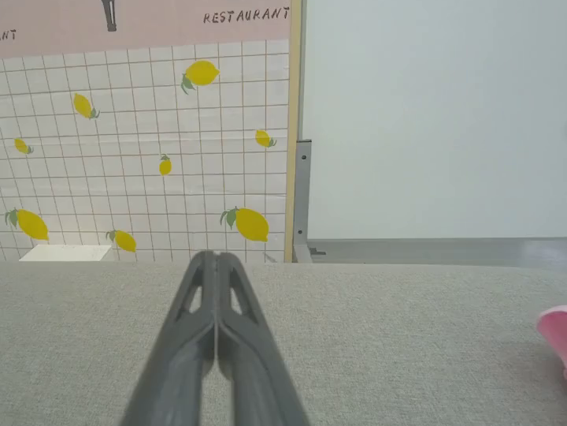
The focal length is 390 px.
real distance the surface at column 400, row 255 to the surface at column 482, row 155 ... 32 cm
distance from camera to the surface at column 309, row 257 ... 107 cm
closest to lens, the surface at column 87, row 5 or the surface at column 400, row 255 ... the surface at column 87, row 5
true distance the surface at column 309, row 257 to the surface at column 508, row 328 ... 72 cm
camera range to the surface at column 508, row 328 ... 36 cm
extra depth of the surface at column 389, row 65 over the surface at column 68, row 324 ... 66 cm
